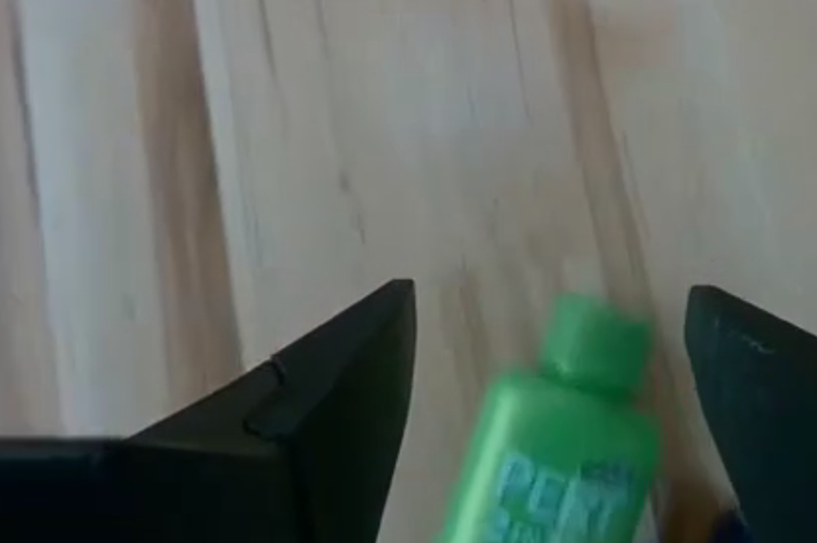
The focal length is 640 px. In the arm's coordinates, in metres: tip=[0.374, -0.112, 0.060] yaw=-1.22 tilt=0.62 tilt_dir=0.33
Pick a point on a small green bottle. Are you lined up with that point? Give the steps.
Small green bottle: pixel (554, 441)
Where the gripper would land if it went straight down: (539, 338)
Gap right in the picture ≈ 0.002 m
Gap up in the picture ≈ -0.021 m
Picture right, in the arm's axes = (cos(yaw), sin(yaw)) = (cos(-1.22), sin(-1.22)) = (0.344, -0.939)
Picture up, in the arm's axes = (-sin(yaw), cos(yaw)) = (0.939, 0.344)
Move = gap right × picture right + gap up × picture up = 0.002 × (0.344, -0.939) + (-0.021) × (0.939, 0.344) = (-0.019, -0.009) m
Target = tip + move = (0.374, -0.112) + (-0.019, -0.009) = (0.355, -0.121) m
Distance to move = √((-0.019)² + (-0.009)²) = 0.021 m
Lined up (within 0.02 m)? 0.021 ≥ 0.02, so no
